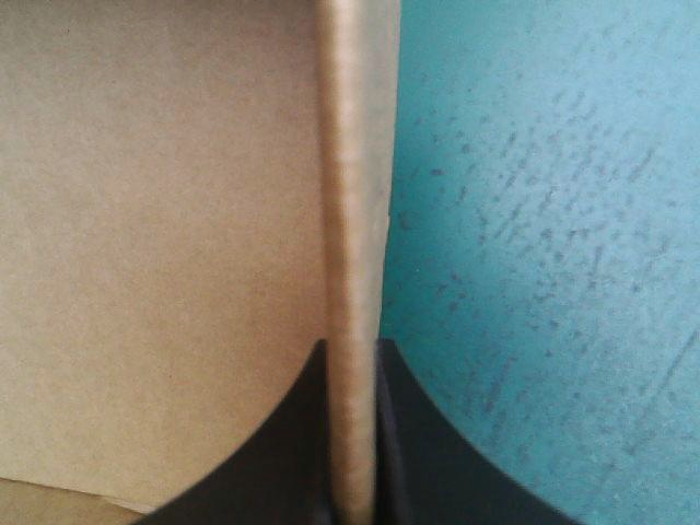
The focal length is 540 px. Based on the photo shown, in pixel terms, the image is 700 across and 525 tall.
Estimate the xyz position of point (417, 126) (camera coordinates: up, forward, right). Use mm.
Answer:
(46, 224, 28)

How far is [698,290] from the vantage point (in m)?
0.200

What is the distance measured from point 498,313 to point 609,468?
0.069 metres

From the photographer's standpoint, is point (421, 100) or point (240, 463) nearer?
point (240, 463)

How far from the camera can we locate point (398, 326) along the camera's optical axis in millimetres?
224

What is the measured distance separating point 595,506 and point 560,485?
0.014 metres

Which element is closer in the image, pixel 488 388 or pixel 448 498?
pixel 448 498

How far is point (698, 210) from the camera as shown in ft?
0.661

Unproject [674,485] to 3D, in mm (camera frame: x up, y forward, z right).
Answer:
(-91, 199, 119)

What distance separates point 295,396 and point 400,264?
13.6 cm

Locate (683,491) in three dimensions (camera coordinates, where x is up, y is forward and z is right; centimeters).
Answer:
(-9.3, 19.8, 12.2)

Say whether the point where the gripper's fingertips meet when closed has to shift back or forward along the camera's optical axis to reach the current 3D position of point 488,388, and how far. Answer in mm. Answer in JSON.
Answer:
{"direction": "forward", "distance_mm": 93}

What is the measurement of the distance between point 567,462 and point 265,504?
0.181 m

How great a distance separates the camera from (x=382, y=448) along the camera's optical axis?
0.080 m

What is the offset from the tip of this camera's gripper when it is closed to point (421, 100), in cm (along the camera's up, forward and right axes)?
(8.9, 10.1, 2.9)

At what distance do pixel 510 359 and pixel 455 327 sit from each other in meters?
0.024

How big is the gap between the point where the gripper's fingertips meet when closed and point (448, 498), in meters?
0.059

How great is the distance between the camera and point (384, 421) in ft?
0.280

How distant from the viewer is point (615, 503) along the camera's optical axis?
20.3cm

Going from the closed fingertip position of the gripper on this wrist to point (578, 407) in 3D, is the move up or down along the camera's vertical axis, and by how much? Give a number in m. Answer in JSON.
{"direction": "down", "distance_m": 0.033}

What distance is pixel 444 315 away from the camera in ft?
0.722

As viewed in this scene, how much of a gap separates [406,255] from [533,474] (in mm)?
97

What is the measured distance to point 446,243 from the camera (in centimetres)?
22.0

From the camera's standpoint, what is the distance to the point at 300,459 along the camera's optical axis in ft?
0.242
